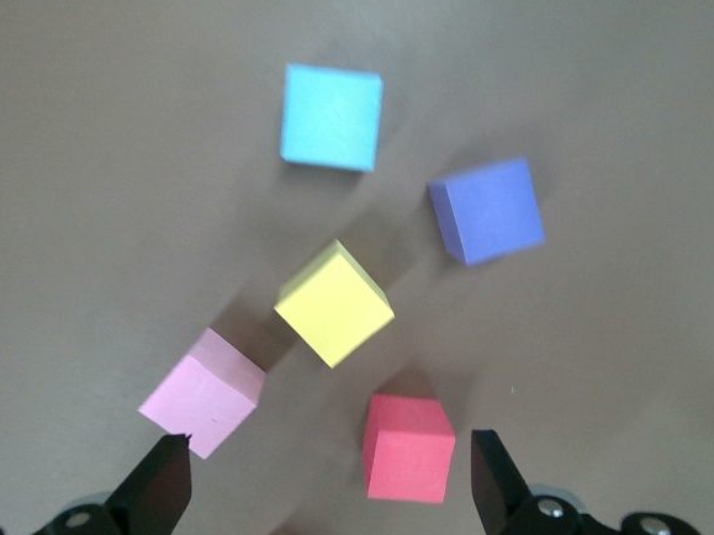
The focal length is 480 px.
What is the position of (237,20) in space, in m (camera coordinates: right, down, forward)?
(-0.087, -0.180, 0.347)

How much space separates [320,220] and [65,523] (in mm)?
297

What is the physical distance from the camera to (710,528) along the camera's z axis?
0.477m

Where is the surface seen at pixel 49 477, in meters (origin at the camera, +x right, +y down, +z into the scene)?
(-0.266, 0.182, 0.413)

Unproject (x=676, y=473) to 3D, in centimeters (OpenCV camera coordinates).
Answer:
(31.3, 20.3, 46.0)

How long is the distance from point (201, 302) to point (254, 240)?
0.068 meters

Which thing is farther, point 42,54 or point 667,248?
point 667,248

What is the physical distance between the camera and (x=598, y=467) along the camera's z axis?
1.481 feet

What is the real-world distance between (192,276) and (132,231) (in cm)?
5.8

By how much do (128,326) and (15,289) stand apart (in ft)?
0.298

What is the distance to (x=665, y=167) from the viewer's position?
1.282 feet

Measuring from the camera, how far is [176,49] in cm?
34.8

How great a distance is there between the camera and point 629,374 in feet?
1.415

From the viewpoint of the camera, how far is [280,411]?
41.5cm

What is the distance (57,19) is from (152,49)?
6.6 centimetres

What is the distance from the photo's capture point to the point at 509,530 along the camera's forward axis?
0.098m

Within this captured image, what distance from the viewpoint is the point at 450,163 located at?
379mm

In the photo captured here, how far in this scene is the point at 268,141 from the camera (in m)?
0.366

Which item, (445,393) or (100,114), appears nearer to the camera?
(100,114)

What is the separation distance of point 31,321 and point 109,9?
0.247 meters
